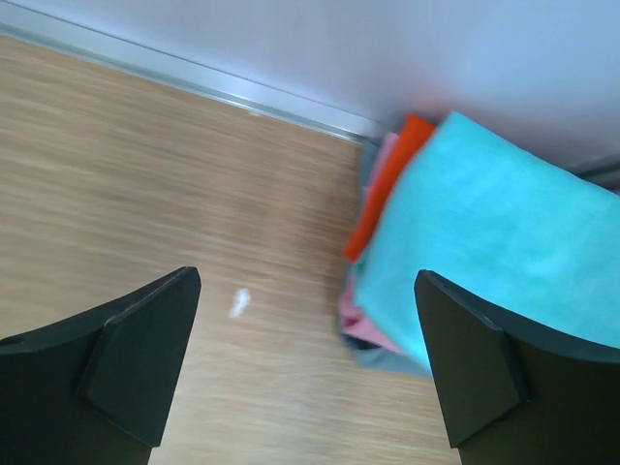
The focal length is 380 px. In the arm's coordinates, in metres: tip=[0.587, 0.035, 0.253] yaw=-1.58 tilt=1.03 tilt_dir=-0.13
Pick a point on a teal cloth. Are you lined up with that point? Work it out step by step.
Teal cloth: pixel (480, 213)
Where the gripper would land if lowered vertically: (260, 283)
Error right in the picture: about 0.168 m
Error up in the picture: about 0.057 m
Picture right, in the arm's axes = (cos(yaw), sin(yaw)) = (cos(-1.58), sin(-1.58)) = (-0.009, -1.000)
Picture up, in the arm's axes = (-sin(yaw), cos(yaw)) = (1.000, -0.009)
Move = error right * picture right + error up * picture up = 0.168 * (-0.009, -1.000) + 0.057 * (1.000, -0.009) = (0.055, -0.169) m
Goal = tip + move = (0.587, 0.035) + (0.055, -0.169) = (0.642, -0.134) m
Distance to move = sqrt(0.055^2 + (-0.169)^2) = 0.178 m
Lined up (within 0.02 m)? 0.178 >= 0.02, so no
